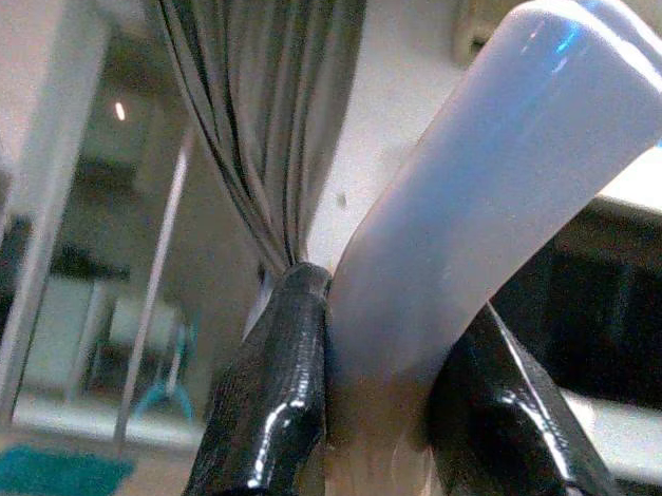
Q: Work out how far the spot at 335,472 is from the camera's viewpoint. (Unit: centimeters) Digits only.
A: 7.8
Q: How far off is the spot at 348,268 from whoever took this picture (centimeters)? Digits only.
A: 6.8
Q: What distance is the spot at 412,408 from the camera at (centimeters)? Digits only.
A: 6.9
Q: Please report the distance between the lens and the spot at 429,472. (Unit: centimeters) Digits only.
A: 8.1
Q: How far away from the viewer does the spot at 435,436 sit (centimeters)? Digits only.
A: 6.9
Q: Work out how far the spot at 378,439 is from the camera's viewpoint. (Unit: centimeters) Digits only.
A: 7.3
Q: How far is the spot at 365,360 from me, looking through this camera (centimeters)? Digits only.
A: 6.7
